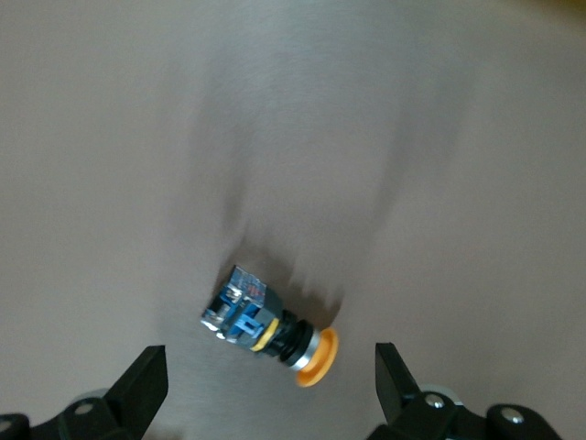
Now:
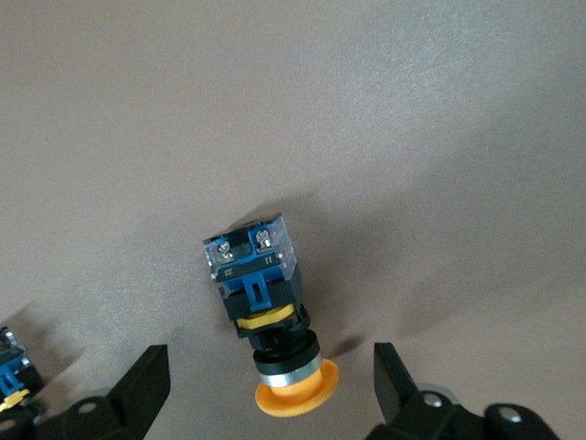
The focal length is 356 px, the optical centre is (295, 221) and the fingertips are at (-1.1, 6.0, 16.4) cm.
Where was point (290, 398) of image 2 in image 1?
[313, 370]
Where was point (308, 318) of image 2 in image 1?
[293, 316]
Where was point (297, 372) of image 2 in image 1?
[308, 351]
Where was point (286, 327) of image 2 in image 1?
[281, 332]
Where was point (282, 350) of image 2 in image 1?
[292, 344]
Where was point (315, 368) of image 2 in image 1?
[317, 341]
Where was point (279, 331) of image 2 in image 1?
[278, 338]
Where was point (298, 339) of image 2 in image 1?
[296, 332]
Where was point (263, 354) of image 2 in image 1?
[283, 354]
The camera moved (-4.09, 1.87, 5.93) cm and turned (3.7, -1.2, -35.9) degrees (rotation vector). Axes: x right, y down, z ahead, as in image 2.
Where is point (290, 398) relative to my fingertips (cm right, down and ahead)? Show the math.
In image 1: (313, 370)
Lens distortion: small
Without the rotation = (313, 370) rotated by (-3.7, 1.2, 35.9) degrees = (220, 380)
Parallax in x = 220 - 290 = -70 px
Pixels from centre = 220 - 295 = -75 px
Depth = (focal length * move right - pixels from centre * move ahead) / parallax = (356 * (-4.09) - (-75) * 5.93) / (-70) = (-1456.04 - (-444.75)) / (-70) = -1011.29 / (-70) = 14.4 cm
Right of the camera = (x - centre x) * depth / focal length = (290 - 295) * 14.4 / 356 = -0.2 cm
Down from the camera = (y - centre y) * depth / focal length = (398 - 221) * 14.4 / 356 = 7.2 cm
From the fingertips = (right, down, depth) - fingertips = (-0.2, 7.2, 14.4) - (-1.1, 6.0, 16.4) = (0.9, 1.2, -2.0) cm
Between the fingers? maybe
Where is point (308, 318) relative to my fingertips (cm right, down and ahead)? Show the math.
In image 1: (293, 316)
Lens distortion: small
Without the rotation = (293, 316) rotated by (-3.7, 1.2, 35.9) degrees = (237, 322)
Parallax in x = 237 - 308 = -71 px
Pixels from centre = 237 - 295 = -58 px
Depth = (focal length * move right - pixels from centre * move ahead) / parallax = (356 * (-4.09) - (-58) * 5.93) / (-71) = (-1456.04 - (-343.94)) / (-71) = -1112.1 / (-71) = 15.7 cm
Right of the camera = (x - centre x) * depth / focal length = (308 - 295) * 15.7 / 356 = 0.6 cm
Down from the camera = (y - centre y) * depth / focal length = (318 - 221) * 15.7 / 356 = 4.3 cm
From the fingertips = (right, down, depth) - fingertips = (0.6, 4.3, 15.7) - (-1.1, 6.0, 16.4) = (1.7, -1.7, -0.7) cm
Between the fingers? maybe
